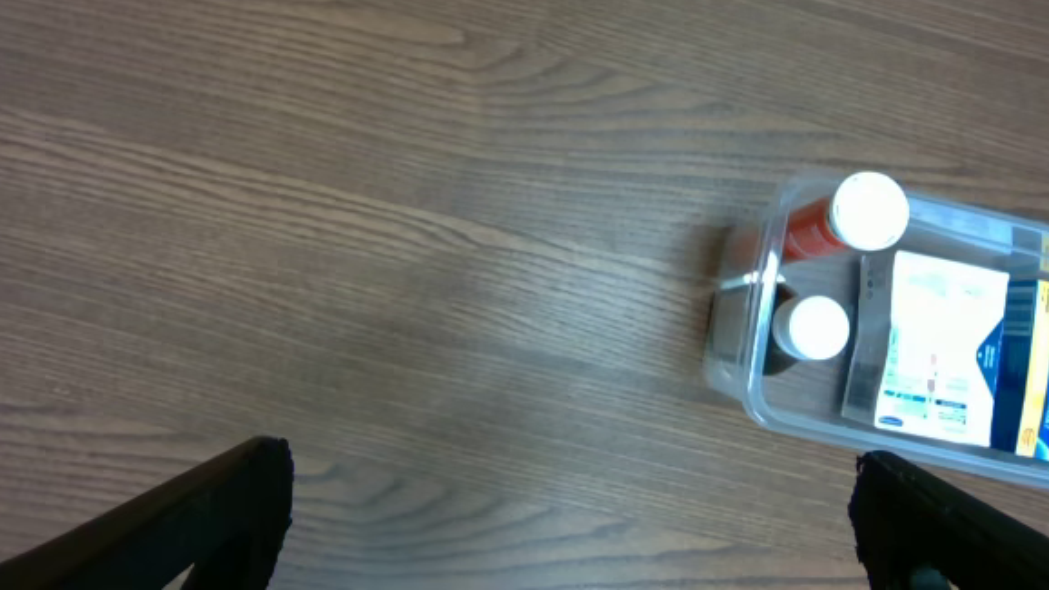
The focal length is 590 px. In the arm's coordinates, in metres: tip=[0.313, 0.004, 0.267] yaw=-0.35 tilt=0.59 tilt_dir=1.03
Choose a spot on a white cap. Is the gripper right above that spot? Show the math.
White cap: pixel (868, 207)
Spot straight below the gripper: (511, 371)
Error right in the picture ≈ 0.147 m
Error up in the picture ≈ 0.079 m
Picture right, in the arm's axes = (cos(yaw), sin(yaw)) = (cos(-0.35), sin(-0.35)) = (0.939, -0.343)
Picture up, in the arm's axes = (-sin(yaw), cos(yaw)) = (0.343, 0.939)
Move = error right × picture right + error up × picture up = 0.147 × (0.939, -0.343) + 0.079 × (0.343, 0.939) = (0.165, 0.024) m
New position = tip + move = (0.313, 0.004) + (0.165, 0.024) = (0.478, 0.028) m
Distance to move = √(0.165² + 0.024²) = 0.167 m
Lined up (within 0.02 m)? 0.167 ≥ 0.02, so no
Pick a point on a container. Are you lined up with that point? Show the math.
Container: pixel (986, 233)
Spot straight below the gripper: (511, 371)
Error right in the picture ≈ 0.260 m
Error up in the picture ≈ 0.082 m
Picture right, in the arm's axes = (cos(yaw), sin(yaw)) = (cos(-0.35), sin(-0.35)) = (0.939, -0.343)
Picture up, in the arm's axes = (-sin(yaw), cos(yaw)) = (0.343, 0.939)
Move = error right × picture right + error up × picture up = 0.260 × (0.939, -0.343) + 0.082 × (0.343, 0.939) = (0.272, -0.012) m
New position = tip + move = (0.313, 0.004) + (0.272, -0.012) = (0.585, -0.008) m
Distance to move = √(0.272² + (-0.012)²) = 0.272 m
Lined up (within 0.02 m)? 0.272 ≥ 0.02, so no
